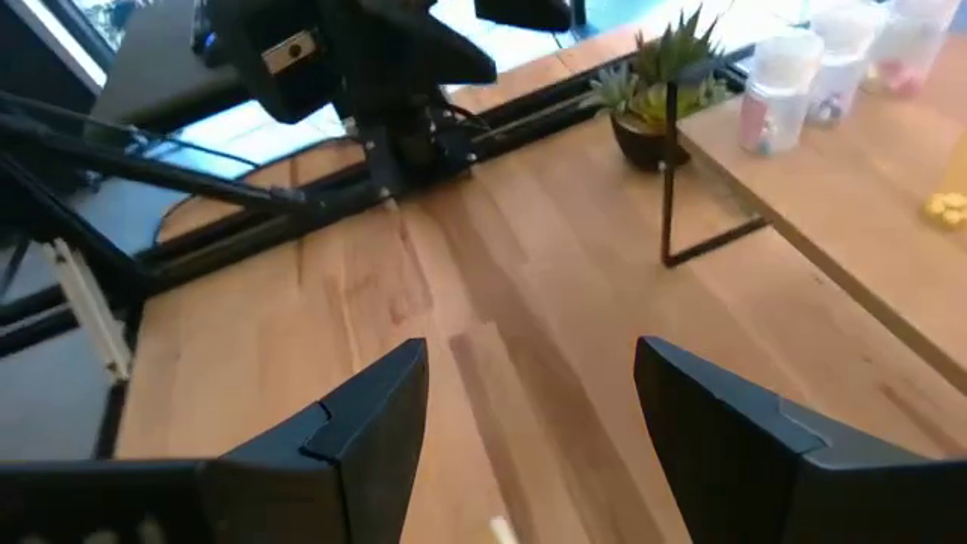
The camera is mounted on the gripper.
Aligning the TCP with the white cap at <790, 52> requires a shift to the right.
To aim directly at the white cap at <790, 52>, the end effector must shift, in its own camera frame, up.
The along-axis distance from the fingertips to the white cap at <790, 52> works out to 0.185 metres.
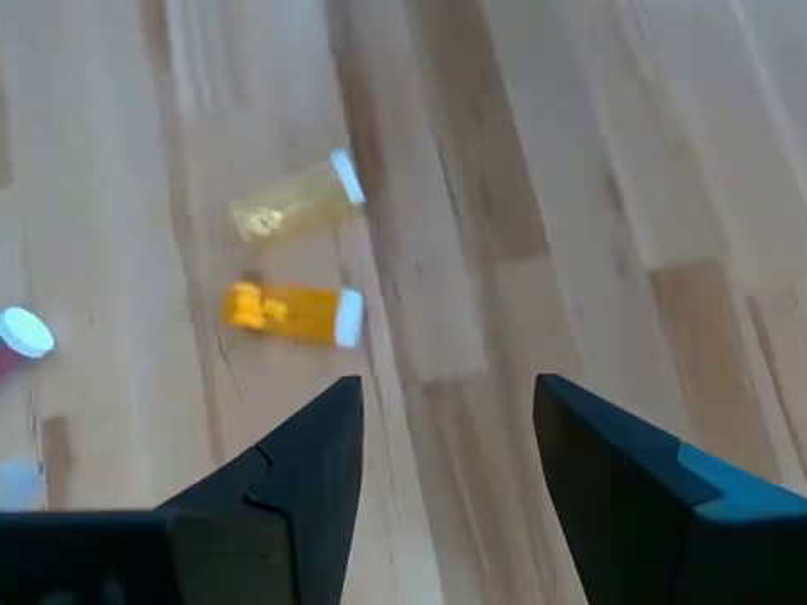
Aligning the TCP with the yellow bottle at <318, 194> requires a shift to the left.
The along-axis distance from the fingertips to the yellow bottle at <318, 194> works out to 0.191 metres.
